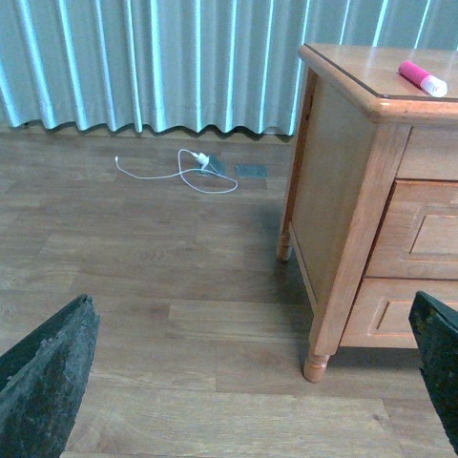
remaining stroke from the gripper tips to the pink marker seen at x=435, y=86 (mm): 338
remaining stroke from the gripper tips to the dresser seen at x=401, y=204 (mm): 340
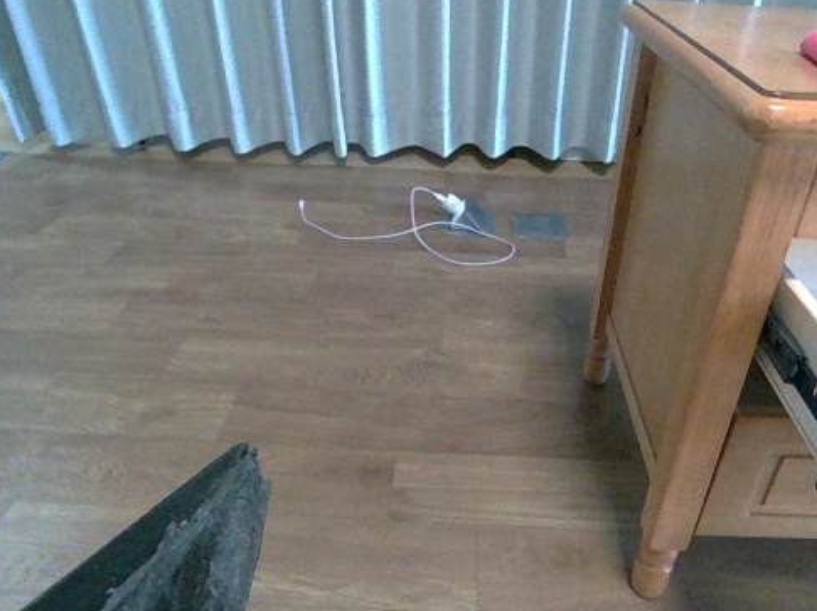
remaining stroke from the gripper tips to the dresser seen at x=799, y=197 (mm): 332
